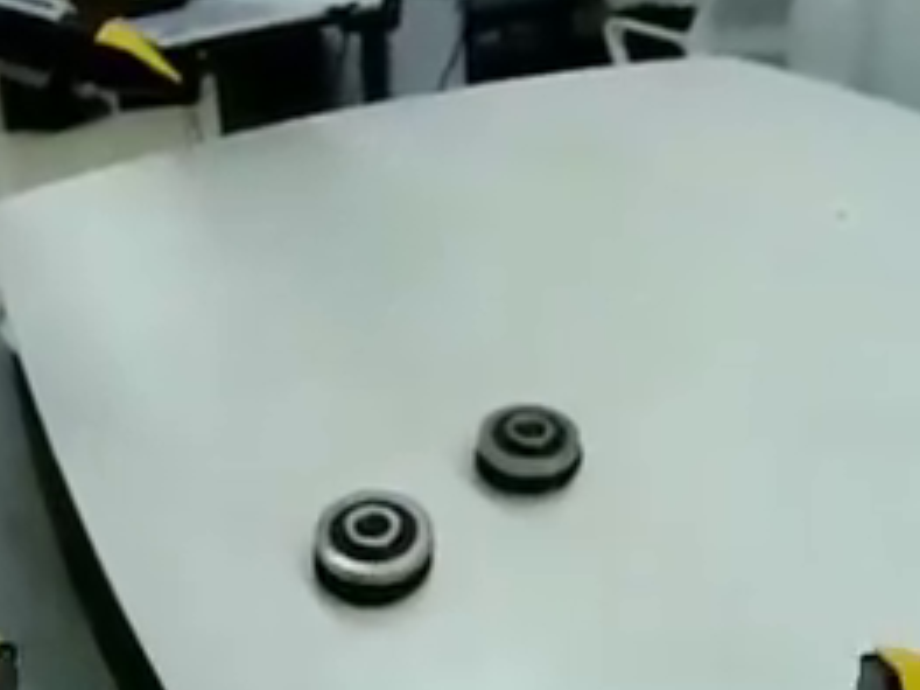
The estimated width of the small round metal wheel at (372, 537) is 3.9 cm.
